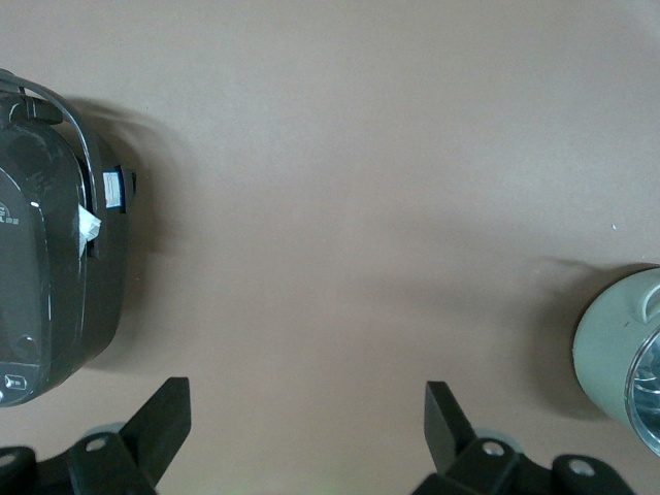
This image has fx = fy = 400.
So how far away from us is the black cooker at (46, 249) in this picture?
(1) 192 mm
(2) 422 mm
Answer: (2)
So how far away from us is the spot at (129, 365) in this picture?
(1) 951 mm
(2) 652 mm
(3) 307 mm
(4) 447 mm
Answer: (2)
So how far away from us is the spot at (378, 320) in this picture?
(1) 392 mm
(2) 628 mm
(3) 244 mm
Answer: (2)
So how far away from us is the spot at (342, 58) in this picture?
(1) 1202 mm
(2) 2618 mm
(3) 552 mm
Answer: (3)
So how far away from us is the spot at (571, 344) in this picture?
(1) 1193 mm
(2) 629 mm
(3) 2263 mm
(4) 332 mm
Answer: (2)
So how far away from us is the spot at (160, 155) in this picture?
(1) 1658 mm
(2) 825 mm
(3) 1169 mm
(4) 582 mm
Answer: (4)
